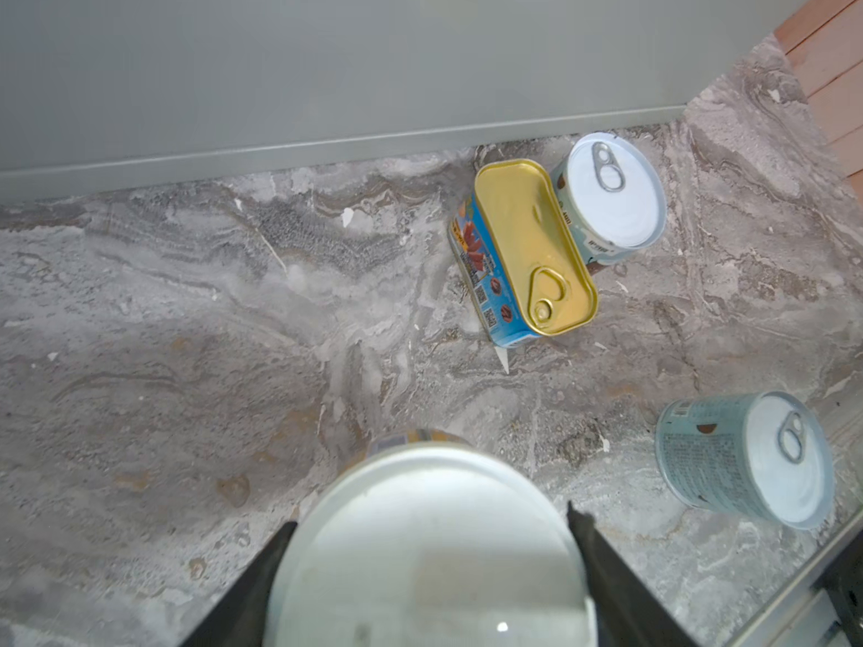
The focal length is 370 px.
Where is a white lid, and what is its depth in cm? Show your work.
Position in the image: (433, 553)
Endpoints: (290, 545), (575, 545)
Size in the image = 575 - 290 = 285 px
True size ≈ 5.9 cm
Distance from the camera = focal length * true size / size in the image = 370 * 5.9 / 285 = 7.7 cm
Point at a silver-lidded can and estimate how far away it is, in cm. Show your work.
Position in the image: (606, 181)
Endpoints: (582, 137), (636, 249)
Size in the image = sqrt((636 - 582)^2 + (249 - 137)^2) = 124 px
True size ≈ 7.5 cm
Distance from the camera = focal length * true size / size in the image = 370 * 7.5 / 124 = 22.4 cm
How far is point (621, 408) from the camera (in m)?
0.27
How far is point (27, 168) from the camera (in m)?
0.17
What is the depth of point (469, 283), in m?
0.25
